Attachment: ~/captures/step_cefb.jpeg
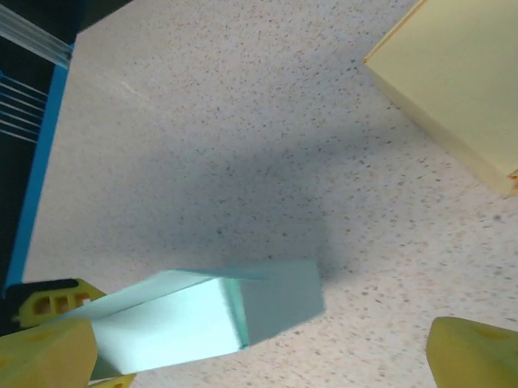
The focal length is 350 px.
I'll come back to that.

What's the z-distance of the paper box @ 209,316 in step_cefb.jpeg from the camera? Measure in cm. 17.9 cm
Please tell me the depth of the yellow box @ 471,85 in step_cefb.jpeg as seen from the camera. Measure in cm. 24.1 cm
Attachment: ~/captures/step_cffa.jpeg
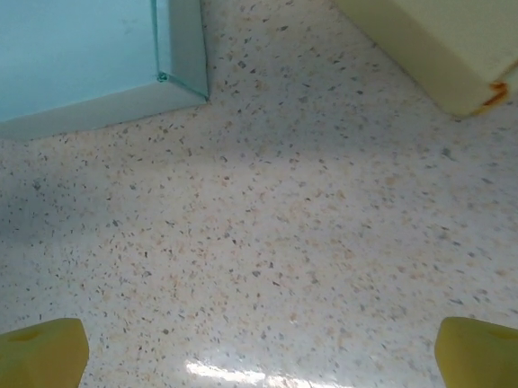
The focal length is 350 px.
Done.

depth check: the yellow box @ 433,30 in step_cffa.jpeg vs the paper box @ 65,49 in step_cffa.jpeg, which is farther the paper box
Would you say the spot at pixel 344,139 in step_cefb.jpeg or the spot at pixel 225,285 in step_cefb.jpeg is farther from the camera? the spot at pixel 344,139 in step_cefb.jpeg
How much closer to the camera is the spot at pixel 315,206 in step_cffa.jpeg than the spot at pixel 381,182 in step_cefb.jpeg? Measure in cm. 12.1 cm
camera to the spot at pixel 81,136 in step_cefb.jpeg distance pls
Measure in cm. 62.4 cm
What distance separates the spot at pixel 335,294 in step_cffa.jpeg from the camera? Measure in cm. 17.7 cm
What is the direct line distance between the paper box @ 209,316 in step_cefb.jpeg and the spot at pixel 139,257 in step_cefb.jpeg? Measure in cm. 30.4 cm
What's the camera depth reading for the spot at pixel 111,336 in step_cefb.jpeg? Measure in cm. 22.3 cm
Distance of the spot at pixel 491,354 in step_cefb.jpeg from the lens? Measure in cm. 6.9 cm
